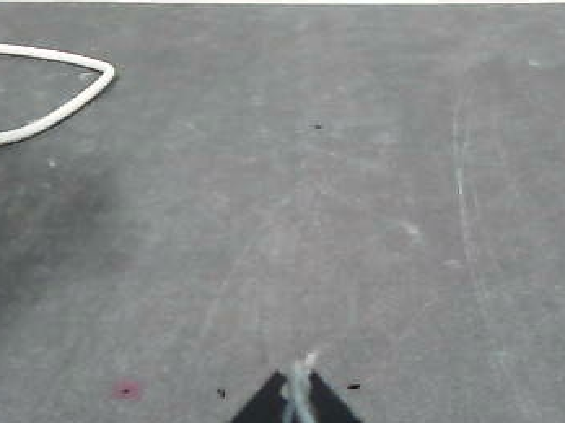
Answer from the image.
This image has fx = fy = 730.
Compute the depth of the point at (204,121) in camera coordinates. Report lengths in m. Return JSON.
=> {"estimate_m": 0.494}
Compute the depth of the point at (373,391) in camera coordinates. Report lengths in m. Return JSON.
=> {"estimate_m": 0.284}
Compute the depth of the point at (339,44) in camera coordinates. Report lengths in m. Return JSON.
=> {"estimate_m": 0.625}
